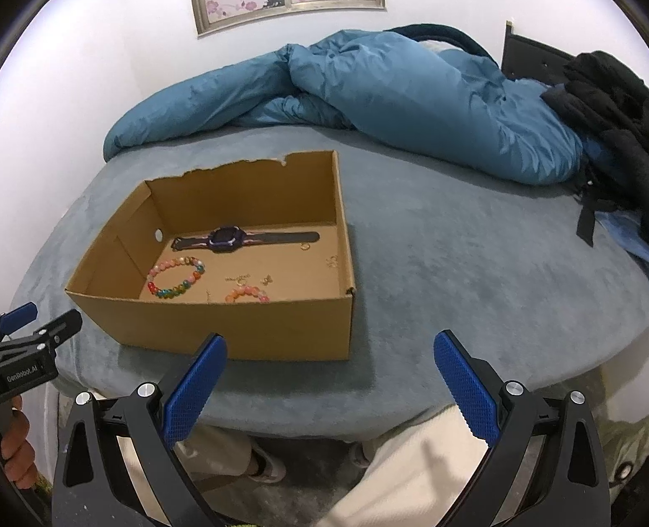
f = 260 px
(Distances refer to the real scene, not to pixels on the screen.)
Please give distance of pixel column 487, row 394 from pixel column 195, row 242. Answer in a sentence.
=> The real-world distance between pixel column 487, row 394 and pixel column 195, row 242 is approximately 39.2 cm.
Tell which is farther away: pixel column 487, row 394 or pixel column 346, row 471. Answer in a sentence.
=> In terms of distance to the camera, between pixel column 487, row 394 and pixel column 346, row 471 the larger belongs to pixel column 346, row 471.
I'd like the distance from the camera to pixel column 208, row 77. Answer in a sentence.
=> The distance from the camera to pixel column 208, row 77 is 59.0 cm.
Camera-wise, pixel column 277, row 116 or pixel column 442, row 249, which is closer? Answer in a sentence.
=> Of pixel column 442, row 249 and pixel column 277, row 116, the one nearer the lens is pixel column 442, row 249.
Give an estimate of the distance between pixel column 277, row 116 and pixel column 208, row 77. Answer in a sentence.
=> Pixel column 277, row 116 and pixel column 208, row 77 sit about 28.1 cm from each other.
